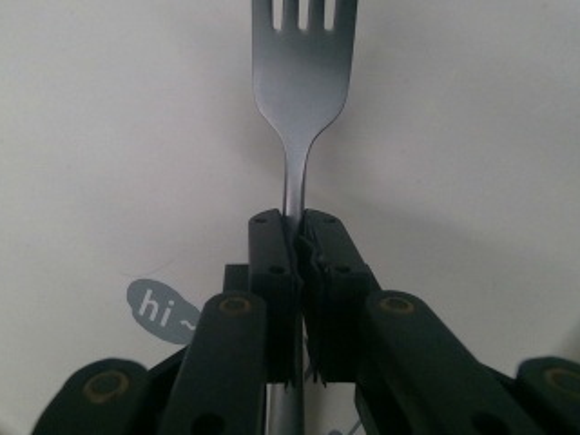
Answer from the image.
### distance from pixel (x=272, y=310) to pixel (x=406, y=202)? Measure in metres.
about 0.07 m

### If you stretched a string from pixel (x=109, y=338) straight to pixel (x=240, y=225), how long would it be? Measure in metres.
about 0.06 m

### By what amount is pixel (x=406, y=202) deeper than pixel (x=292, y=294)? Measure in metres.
about 0.05 m

